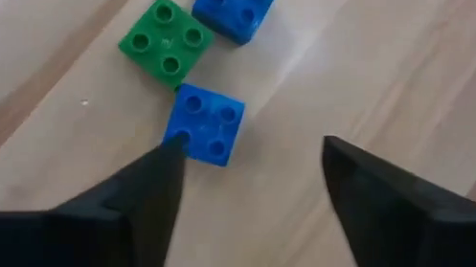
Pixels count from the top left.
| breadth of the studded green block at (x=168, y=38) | 30 mm |
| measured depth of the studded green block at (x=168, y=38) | 137 mm |
